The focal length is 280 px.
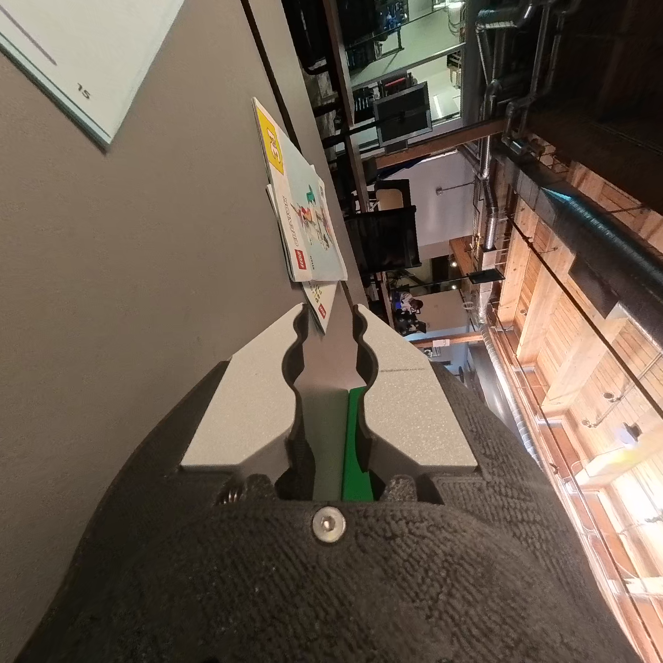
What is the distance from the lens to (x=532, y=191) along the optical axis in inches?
136.10

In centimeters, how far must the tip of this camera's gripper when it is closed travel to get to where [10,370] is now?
11.9

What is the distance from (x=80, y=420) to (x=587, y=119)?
15.715ft

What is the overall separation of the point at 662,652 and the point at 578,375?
10.258ft

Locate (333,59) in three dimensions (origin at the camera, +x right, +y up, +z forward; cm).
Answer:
(0.9, 163.8, 167.6)

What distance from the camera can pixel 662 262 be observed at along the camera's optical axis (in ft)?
6.939

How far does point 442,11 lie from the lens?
4088 mm

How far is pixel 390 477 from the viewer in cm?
7.3

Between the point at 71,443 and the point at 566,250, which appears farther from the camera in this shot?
the point at 566,250

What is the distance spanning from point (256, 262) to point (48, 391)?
114mm

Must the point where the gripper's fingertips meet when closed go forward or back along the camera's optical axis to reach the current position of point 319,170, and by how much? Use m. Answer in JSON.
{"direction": "forward", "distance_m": 0.209}

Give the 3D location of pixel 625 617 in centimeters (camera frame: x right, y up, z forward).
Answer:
(357.4, -347.4, 337.7)

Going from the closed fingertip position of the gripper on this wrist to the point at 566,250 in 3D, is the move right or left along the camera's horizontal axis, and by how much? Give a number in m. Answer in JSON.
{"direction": "right", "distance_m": 3.415}

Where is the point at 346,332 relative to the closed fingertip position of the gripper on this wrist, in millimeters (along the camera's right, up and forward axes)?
(20, -15, 213)

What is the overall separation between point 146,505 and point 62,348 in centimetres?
4.0

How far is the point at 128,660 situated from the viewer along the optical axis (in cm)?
3.7

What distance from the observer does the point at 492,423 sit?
0.073 m

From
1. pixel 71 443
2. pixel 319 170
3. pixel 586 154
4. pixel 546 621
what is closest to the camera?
pixel 546 621

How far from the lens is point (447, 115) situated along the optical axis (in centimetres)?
489.0

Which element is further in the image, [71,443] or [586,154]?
[586,154]

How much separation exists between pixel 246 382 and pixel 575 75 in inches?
203.53

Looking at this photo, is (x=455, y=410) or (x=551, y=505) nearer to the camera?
(x=551, y=505)

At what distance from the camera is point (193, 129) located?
123 mm

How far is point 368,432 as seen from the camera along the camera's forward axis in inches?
2.80

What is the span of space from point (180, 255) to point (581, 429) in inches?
248.29

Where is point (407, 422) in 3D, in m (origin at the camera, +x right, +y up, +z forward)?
(0.020, -0.024, 0.074)

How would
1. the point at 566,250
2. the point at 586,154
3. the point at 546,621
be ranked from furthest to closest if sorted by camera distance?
the point at 566,250 > the point at 586,154 > the point at 546,621
